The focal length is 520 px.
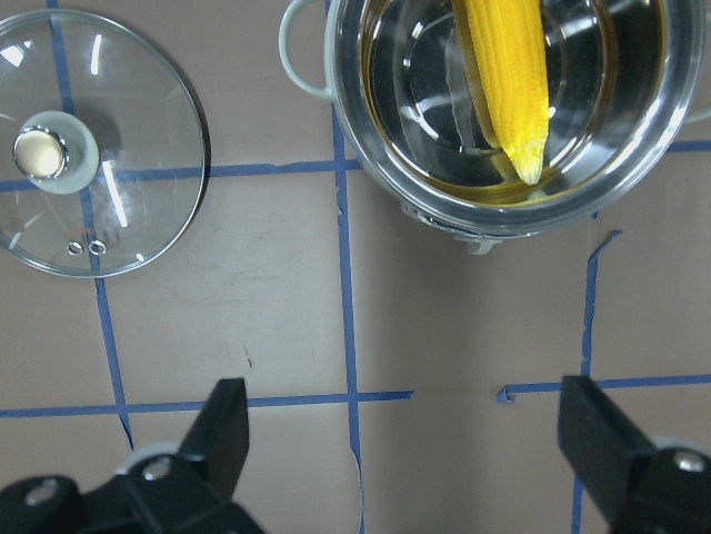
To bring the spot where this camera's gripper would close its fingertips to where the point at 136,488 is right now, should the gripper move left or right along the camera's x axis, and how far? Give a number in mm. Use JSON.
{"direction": "left", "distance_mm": 53}

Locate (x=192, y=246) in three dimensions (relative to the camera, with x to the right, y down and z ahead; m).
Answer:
(-0.166, -0.018, 0.501)

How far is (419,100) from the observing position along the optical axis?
0.434 meters

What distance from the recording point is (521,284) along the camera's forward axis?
51.1cm

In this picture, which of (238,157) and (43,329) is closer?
(238,157)

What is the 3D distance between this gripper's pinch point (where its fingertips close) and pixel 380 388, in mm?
389

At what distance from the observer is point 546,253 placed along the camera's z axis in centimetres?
50.3

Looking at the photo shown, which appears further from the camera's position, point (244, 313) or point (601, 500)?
point (244, 313)

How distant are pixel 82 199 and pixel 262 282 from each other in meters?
0.185

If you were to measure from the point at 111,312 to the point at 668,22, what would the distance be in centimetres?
52.5

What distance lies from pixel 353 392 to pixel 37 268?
334mm

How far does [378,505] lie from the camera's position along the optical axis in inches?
22.52

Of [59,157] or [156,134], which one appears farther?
[156,134]

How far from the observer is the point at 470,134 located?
44.1cm

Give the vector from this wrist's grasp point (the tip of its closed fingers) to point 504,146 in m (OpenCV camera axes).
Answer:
(0.096, -0.129, 0.238)

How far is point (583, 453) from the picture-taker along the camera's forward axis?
0.129 m

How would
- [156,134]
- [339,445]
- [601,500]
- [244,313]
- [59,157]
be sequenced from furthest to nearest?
[339,445]
[244,313]
[156,134]
[59,157]
[601,500]

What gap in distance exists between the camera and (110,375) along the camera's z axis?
53.3 cm

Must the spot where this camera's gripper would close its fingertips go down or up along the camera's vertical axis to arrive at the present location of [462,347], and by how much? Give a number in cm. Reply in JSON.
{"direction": "down", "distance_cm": 4.5}

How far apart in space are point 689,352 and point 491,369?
202mm

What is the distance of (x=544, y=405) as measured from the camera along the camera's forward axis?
543 mm

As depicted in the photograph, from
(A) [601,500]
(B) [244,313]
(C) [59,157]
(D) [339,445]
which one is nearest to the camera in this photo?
(A) [601,500]

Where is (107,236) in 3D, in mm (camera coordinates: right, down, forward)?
(-247, -28, 498)

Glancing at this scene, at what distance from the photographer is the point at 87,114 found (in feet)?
1.547

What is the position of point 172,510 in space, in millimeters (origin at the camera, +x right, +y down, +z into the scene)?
(-32, 41, 86)

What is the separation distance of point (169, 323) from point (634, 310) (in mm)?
465

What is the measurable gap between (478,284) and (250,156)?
249 mm
